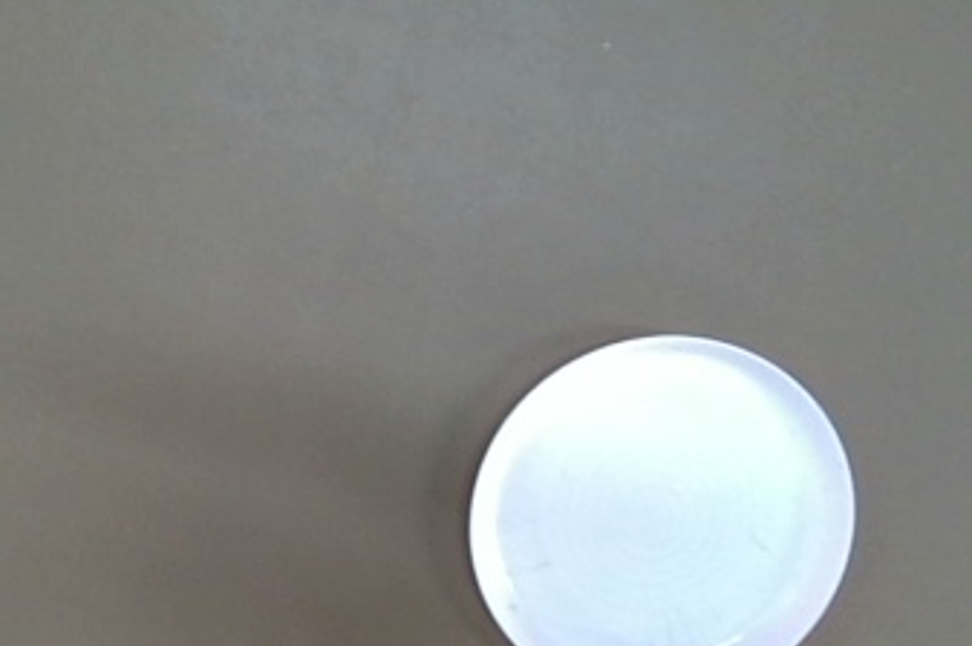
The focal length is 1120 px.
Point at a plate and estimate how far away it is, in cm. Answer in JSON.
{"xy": [661, 520], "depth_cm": 55.8}
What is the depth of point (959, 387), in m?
0.542
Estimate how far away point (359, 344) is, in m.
0.547
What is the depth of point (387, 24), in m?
0.514
